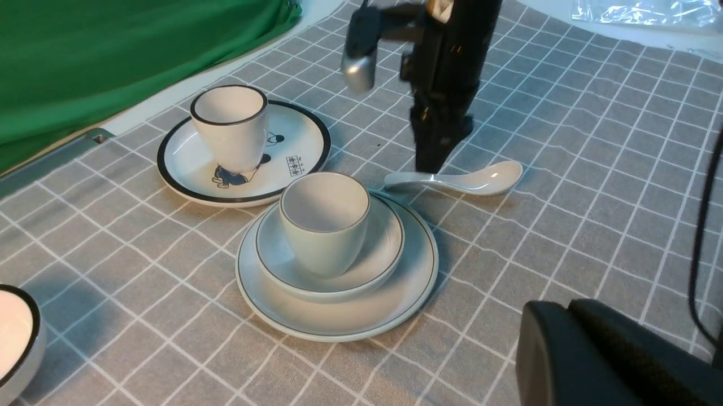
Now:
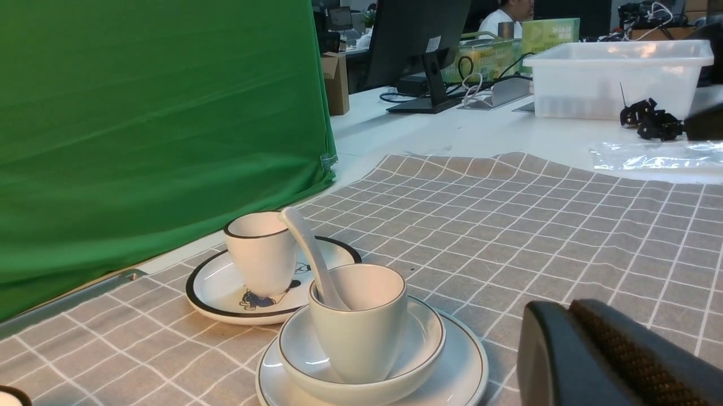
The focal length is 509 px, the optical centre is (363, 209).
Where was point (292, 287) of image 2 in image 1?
[263, 162]
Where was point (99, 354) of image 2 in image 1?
[83, 232]
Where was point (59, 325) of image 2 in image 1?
[36, 197]
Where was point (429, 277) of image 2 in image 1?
[394, 155]
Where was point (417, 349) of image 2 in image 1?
[378, 247]
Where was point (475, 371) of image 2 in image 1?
[427, 265]
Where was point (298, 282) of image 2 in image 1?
[268, 156]
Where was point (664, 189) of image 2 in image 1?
[634, 53]
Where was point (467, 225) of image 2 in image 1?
hidden
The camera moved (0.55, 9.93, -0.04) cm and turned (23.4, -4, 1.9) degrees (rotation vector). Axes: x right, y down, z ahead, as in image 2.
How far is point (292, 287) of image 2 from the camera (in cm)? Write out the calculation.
Same point in image 1: (263, 162)
Lens distortion: small
Without the rotation = (263, 162) rotated by (-23.4, 4, -1.9) degrees = (298, 378)
Parallax in y = 378 − 287 = 91 px
Pixels from centre = 378 − 209 = 169 px
Depth = (focal length × move down − pixels from centre × move ahead) ÷ parallax = (509 × 9.93 − 169 × (-0.04)) ÷ 91 = (5054.37 − (-6.76)) ÷ 91 = 5061.13 ÷ 91 = 55.6 cm
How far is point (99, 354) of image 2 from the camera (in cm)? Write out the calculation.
Same point in image 1: (83, 232)
Lens distortion: small
Without the rotation = (83, 232) rotated by (-23.4, 4, -1.9) degrees = (104, 462)
Parallax in y = 462 − 354 = 108 px
Pixels from centre = 462 − 209 = 253 px
Depth = (focal length × move down − pixels from centre × move ahead) ÷ parallax = (509 × 9.93 − 253 × (-0.04)) ÷ 108 = (5054.37 − (-10.12)) ÷ 108 = 5064.49 ÷ 108 = 46.9 cm
